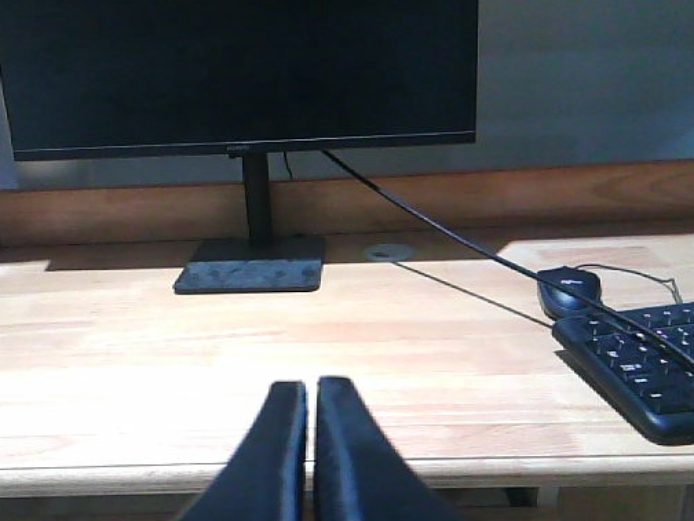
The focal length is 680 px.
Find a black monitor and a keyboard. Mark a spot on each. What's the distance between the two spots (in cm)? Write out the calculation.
Black monitor: pixel (230, 46), depth ≈ 75.3 cm
Keyboard: pixel (668, 364), depth ≈ 53.8 cm
Difference in the image plane ≈ 48.4 cm
Depth difference = 75.3 - 53.8 = 21.5 cm
Total distance = √(difference in the image plane² + depth difference²) = √(48.4² + 21.5²) = 53.0 cm
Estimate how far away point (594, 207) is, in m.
0.948
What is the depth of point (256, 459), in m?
0.089
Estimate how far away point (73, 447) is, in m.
0.527
